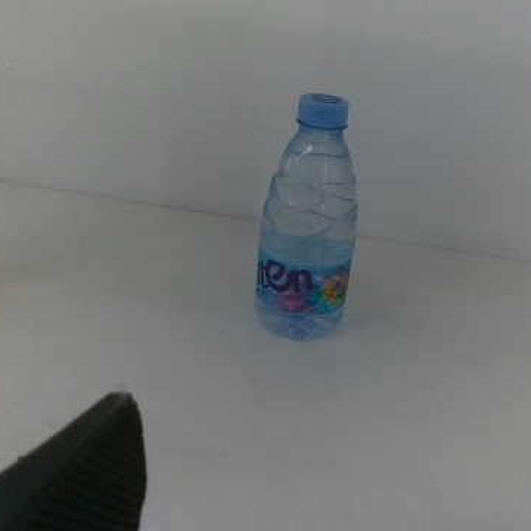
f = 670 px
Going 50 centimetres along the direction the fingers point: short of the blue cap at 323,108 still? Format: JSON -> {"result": false}
